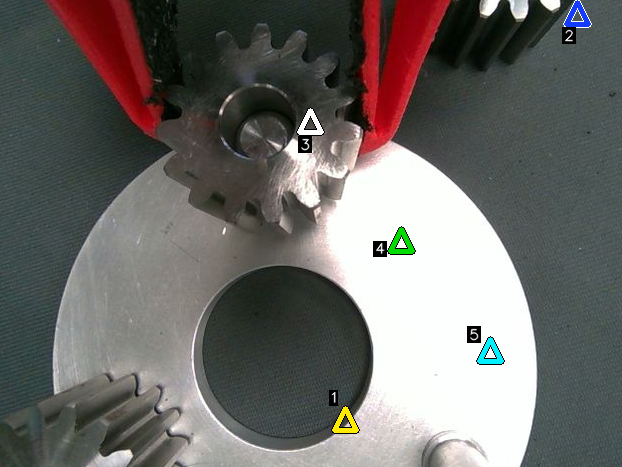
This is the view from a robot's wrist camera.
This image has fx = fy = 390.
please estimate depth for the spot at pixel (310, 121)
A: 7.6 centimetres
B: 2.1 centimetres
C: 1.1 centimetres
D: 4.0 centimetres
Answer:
A
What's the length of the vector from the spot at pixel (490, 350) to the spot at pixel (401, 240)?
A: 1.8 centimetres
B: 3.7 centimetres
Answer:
B
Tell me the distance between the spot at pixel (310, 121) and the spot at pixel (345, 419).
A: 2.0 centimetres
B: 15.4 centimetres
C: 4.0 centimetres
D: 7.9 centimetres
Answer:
D
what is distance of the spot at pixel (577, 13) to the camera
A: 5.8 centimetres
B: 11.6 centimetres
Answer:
B
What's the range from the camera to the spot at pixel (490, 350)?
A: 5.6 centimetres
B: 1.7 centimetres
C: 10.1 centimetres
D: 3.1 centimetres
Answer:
C
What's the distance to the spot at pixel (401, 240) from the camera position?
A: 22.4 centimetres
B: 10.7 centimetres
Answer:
B
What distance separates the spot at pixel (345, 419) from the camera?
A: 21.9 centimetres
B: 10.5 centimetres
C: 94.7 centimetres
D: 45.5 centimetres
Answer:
B
